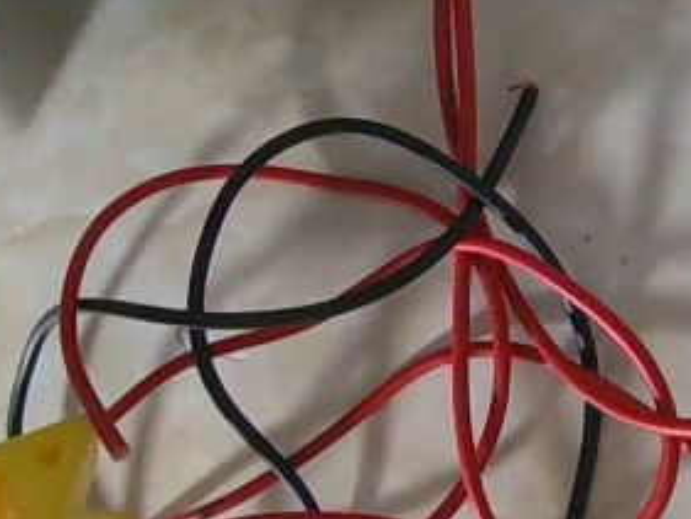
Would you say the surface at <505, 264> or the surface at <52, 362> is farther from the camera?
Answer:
surface at <52, 362>
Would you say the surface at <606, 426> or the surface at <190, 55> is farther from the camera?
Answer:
surface at <190, 55>
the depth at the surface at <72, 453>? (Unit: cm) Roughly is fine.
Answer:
19
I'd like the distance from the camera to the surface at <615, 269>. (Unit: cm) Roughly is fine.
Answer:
18
